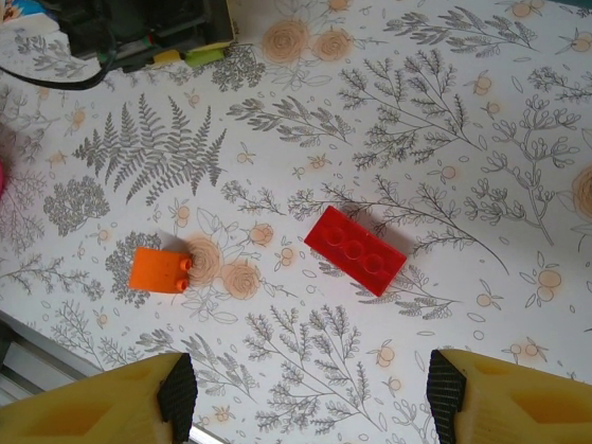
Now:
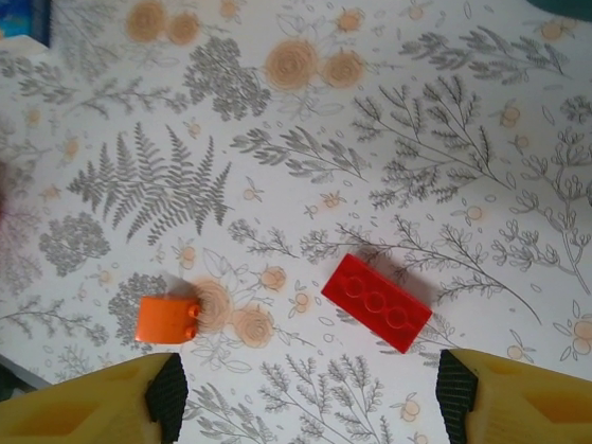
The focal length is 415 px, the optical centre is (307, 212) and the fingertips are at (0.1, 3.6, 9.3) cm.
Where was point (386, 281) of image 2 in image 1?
[365, 232]
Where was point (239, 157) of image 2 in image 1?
[234, 124]
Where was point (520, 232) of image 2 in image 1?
[490, 189]
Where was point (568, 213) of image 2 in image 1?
[534, 172]
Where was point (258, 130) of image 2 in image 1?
[253, 100]
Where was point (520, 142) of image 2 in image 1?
[491, 108]
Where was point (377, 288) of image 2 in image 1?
[356, 237]
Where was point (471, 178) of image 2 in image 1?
[447, 141]
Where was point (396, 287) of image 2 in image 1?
[374, 236]
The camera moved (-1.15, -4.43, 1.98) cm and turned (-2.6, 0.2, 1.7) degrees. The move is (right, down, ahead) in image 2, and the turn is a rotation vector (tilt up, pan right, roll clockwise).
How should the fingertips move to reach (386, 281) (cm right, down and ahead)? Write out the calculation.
Same point in image 1: (365, 232)
Lens distortion: small
With the camera's turn undone = (365, 232) rotated by (2.6, -0.2, -1.7) degrees = (364, 211)
Shift in y = 211 - 281 = -70 px
Pixels from centre = 211 - 212 = -1 px
Depth = (focal length * move down - pixels from centre * move ahead) / shift = (415 * (-4.43) - (-1) * 1.98) / (-70) = (-1838.45 - (-1.98)) / (-70) = -1836.47 / (-70) = 26.2 cm
Right of the camera = (x - centre x) * depth / focal length = (386 - 307) * 26.2 / 415 = 5.0 cm
Down from the camera = (y - centre y) * depth / focal length = (281 - 212) * 26.2 / 415 = 4.4 cm
Offset = (right, down, depth) - fingertips = (5.0, 4.4, 26.2) - (0.1, 3.6, 9.3) = (4.9, 0.8, 16.9) cm
Is that point where the fingertips would close? no
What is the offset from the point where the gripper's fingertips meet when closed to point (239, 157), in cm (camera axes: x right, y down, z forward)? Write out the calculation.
Same point in image 1: (234, 124)
Lens distortion: small
With the camera's turn undone = (234, 124) rotated by (2.6, -0.2, -1.7) degrees = (229, 106)
Shift in y = 106 - 157 = -51 px
Pixels from centre = 106 - 212 = -106 px
Depth = (focal length * move down - pixels from centre * move ahead) / shift = (415 * (-4.43) - (-106) * 1.98) / (-51) = (-1838.45 - (-209.88)) / (-51) = -1628.57 / (-51) = 31.9 cm
Right of the camera = (x - centre x) * depth / focal length = (239 - 307) * 31.9 / 415 = -5.2 cm
Down from the camera = (y - centre y) * depth / focal length = (157 - 212) * 31.9 / 415 = -4.2 cm
Offset = (right, down, depth) - fingertips = (-5.2, -4.2, 31.9) - (0.1, 3.6, 9.3) = (-5.3, -7.8, 22.6) cm
Is that point where the fingertips would close? no
